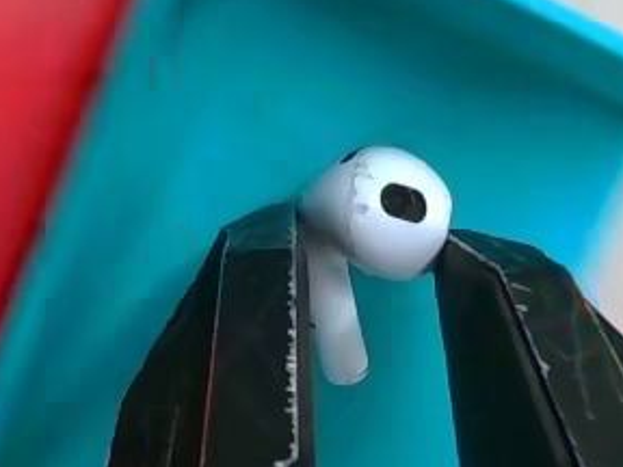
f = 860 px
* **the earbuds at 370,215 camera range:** 0.09 m
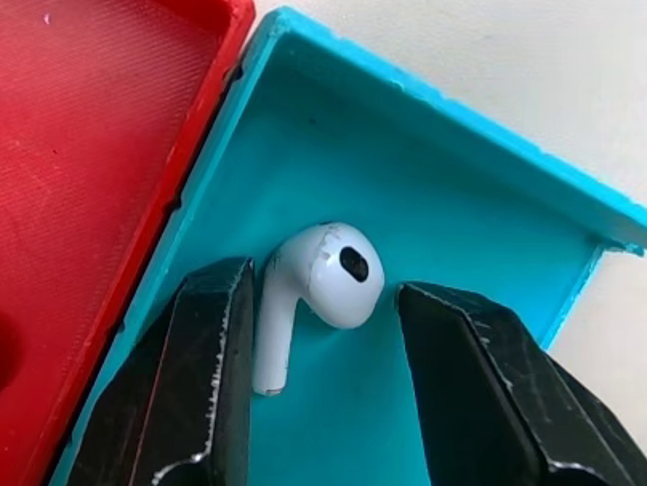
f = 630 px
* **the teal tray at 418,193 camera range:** 0.10 m
